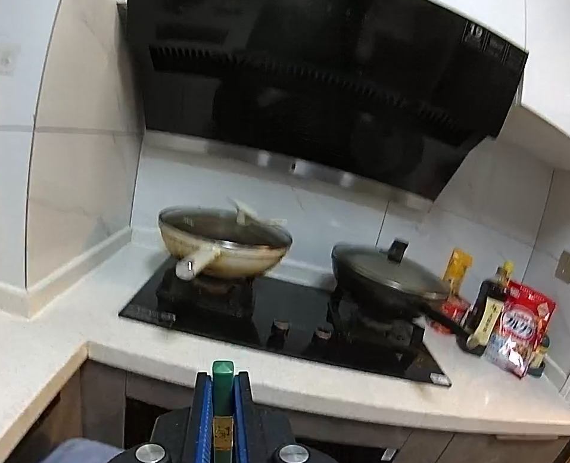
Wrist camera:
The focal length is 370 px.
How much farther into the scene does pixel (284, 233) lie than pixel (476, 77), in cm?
22.0 cm
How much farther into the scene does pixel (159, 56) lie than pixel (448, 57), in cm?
11.6 cm
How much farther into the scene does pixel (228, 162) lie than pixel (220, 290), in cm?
23.4 cm
